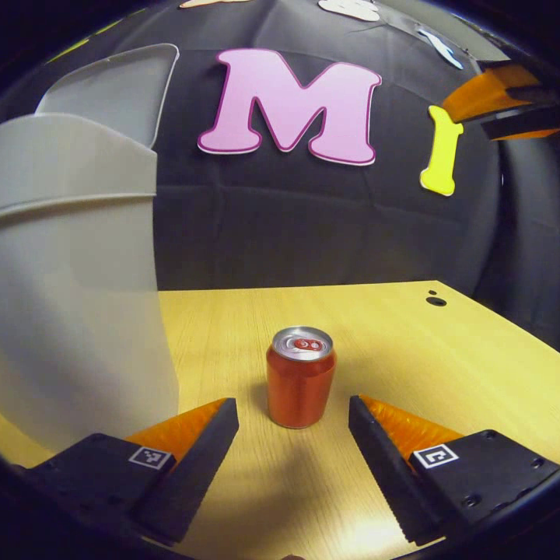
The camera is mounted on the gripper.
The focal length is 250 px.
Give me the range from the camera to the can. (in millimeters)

The camera sees the can at a depth of 206 millimetres.

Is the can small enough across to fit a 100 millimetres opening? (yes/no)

Yes

